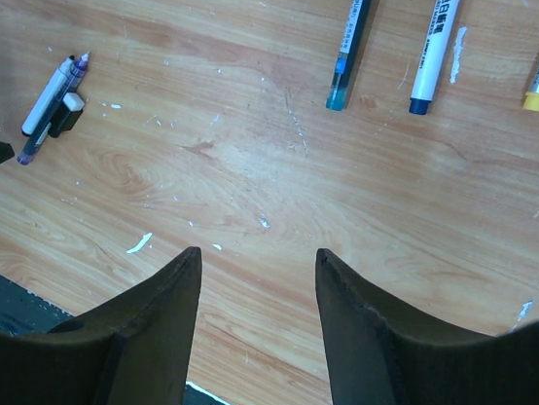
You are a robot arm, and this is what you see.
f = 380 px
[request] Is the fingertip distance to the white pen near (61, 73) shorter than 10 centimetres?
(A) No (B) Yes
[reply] A
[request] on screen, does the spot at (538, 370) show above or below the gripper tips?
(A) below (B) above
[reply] A
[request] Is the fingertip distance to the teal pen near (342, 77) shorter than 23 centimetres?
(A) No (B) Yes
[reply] B
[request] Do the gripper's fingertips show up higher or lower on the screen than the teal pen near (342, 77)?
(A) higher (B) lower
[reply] B
